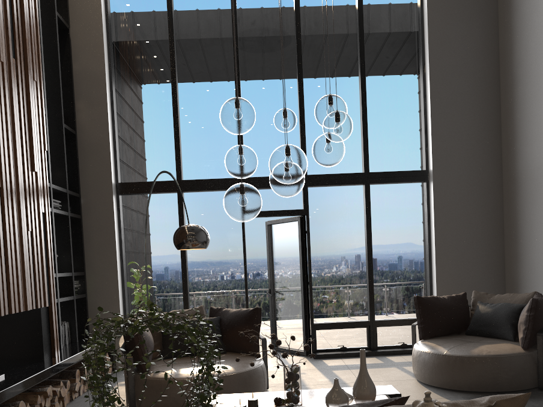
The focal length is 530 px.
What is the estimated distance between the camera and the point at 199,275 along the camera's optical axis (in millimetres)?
7269

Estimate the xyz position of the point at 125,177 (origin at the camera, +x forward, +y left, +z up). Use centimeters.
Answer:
(740, 201, 34)

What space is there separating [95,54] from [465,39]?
16.1 ft

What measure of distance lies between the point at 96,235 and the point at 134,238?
0.52m

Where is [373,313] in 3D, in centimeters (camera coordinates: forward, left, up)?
(714, -142, -152)

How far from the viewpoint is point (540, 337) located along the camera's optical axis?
15.8 ft

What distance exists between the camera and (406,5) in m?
7.73

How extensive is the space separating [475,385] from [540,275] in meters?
2.06

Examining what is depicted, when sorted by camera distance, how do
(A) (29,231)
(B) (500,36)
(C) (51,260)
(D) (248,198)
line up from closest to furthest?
(D) (248,198), (A) (29,231), (C) (51,260), (B) (500,36)

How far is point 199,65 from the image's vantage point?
7588 millimetres

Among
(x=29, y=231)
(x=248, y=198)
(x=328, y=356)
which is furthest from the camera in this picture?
(x=328, y=356)

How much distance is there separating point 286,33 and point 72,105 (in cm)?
303

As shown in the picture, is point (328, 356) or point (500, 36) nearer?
point (328, 356)

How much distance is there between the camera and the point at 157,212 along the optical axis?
290 inches

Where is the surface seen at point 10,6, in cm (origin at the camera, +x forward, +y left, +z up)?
(525, 241, 179)

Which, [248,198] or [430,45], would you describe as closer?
[248,198]

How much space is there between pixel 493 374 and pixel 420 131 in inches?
150

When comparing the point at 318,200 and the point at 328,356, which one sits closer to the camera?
the point at 328,356

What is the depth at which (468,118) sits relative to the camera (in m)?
7.29

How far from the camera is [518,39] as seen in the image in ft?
22.6

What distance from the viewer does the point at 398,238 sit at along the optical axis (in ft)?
24.2

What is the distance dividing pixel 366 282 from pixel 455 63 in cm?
315

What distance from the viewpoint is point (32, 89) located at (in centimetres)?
547
